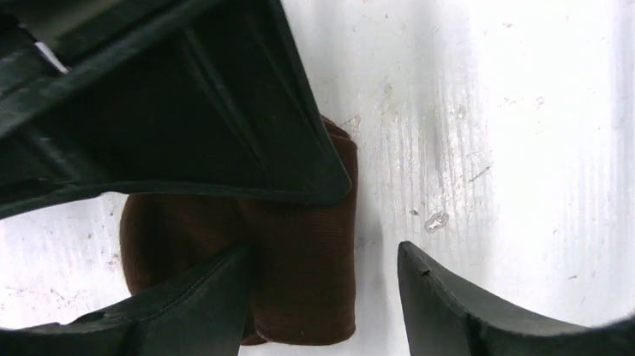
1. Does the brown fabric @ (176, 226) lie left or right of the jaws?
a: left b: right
a
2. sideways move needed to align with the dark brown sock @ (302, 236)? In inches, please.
Left by 0.3 inches
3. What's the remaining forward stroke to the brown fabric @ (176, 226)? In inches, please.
0.3 inches
